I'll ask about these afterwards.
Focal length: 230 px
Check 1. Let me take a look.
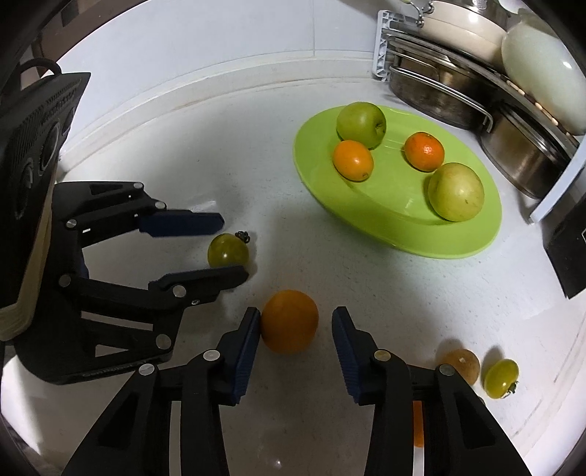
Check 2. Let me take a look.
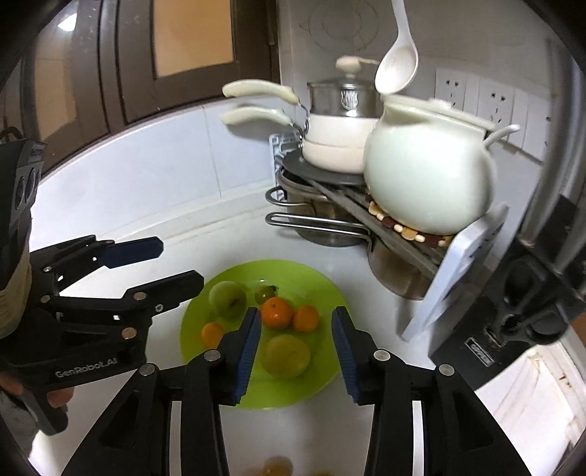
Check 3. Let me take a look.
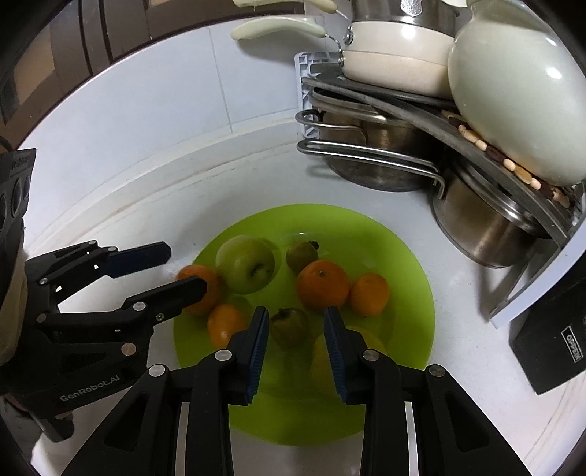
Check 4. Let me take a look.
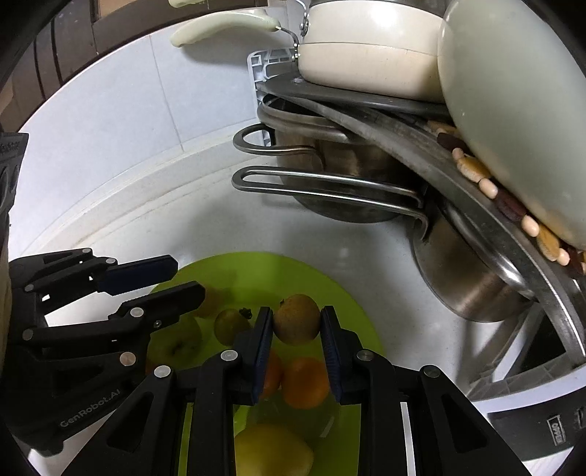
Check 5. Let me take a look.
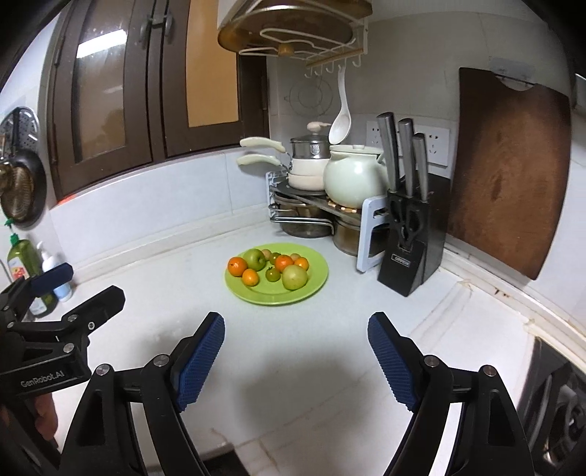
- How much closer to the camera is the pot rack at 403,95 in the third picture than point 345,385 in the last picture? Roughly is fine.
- 10 centimetres
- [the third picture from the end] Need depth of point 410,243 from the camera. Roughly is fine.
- 22 centimetres
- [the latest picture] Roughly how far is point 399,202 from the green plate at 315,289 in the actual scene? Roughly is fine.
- 22 centimetres
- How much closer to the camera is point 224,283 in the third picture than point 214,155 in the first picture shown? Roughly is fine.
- 5 centimetres
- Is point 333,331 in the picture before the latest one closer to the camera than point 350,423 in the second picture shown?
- yes
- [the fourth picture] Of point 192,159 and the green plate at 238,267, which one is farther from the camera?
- point 192,159
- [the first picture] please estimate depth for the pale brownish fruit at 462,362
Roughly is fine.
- 9 centimetres
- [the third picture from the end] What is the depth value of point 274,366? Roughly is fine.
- 16 centimetres
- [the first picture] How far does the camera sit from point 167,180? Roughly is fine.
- 21 centimetres
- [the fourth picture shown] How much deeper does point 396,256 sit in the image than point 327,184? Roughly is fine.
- 3 centimetres
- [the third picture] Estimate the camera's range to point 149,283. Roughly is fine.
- 22 centimetres
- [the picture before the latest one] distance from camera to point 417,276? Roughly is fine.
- 19 centimetres
